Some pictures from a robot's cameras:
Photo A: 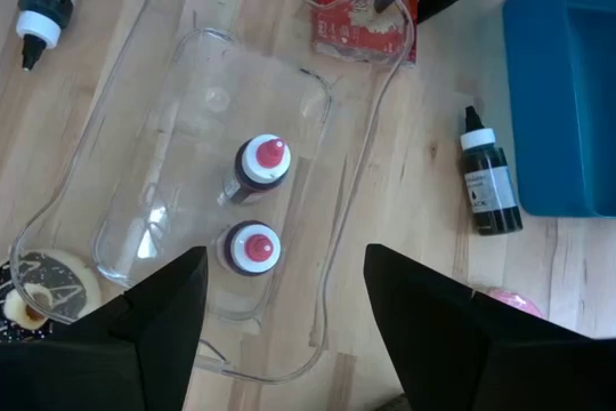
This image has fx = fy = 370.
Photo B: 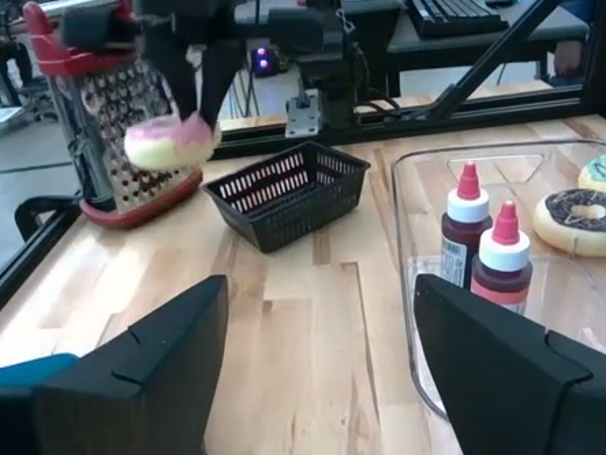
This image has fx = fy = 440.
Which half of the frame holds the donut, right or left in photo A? left
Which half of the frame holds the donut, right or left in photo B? left
